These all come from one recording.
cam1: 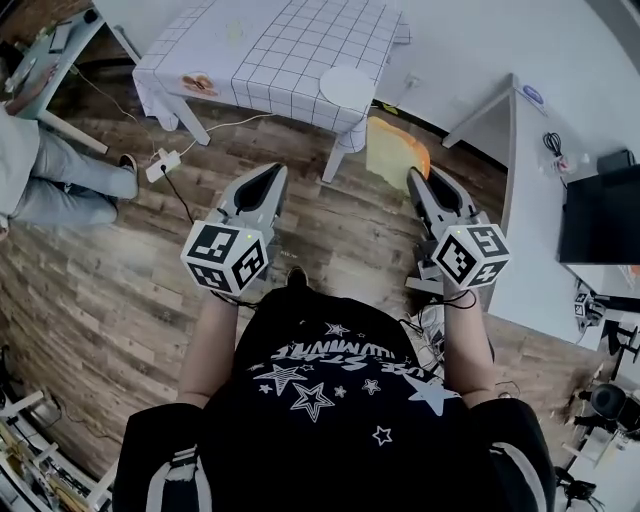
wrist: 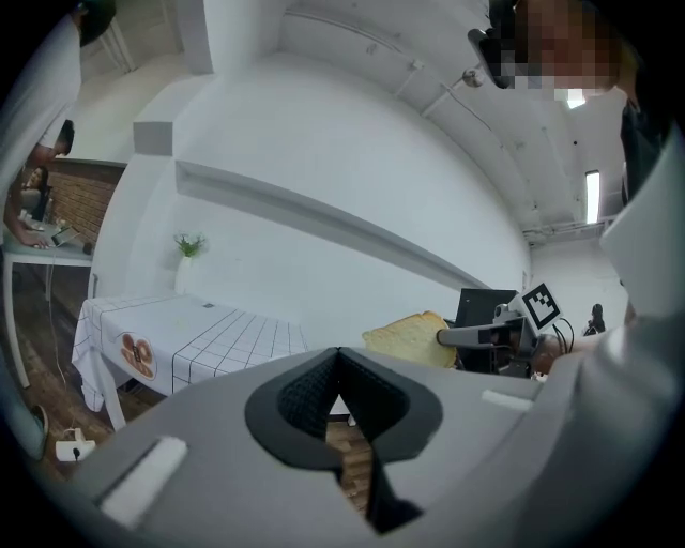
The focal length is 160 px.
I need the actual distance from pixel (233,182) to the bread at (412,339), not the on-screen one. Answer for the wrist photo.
about 1.148 m
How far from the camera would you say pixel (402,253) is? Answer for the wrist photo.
about 1.210 m
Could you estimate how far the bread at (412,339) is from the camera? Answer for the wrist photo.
about 0.231 m
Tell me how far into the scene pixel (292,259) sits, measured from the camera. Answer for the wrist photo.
about 0.957 m
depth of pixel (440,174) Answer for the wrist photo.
about 1.248 m
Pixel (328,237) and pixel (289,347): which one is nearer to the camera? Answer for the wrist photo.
pixel (289,347)
